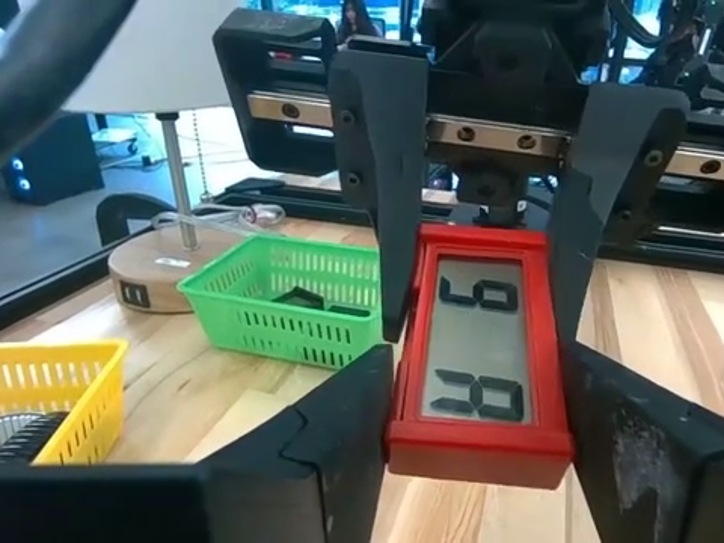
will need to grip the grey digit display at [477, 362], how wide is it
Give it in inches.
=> approximately 0.9 in
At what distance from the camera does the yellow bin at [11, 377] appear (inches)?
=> approximately 11.2 in
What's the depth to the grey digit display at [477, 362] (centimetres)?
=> approximately 10.4 cm
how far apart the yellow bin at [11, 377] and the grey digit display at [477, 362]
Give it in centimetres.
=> approximately 31.6 cm
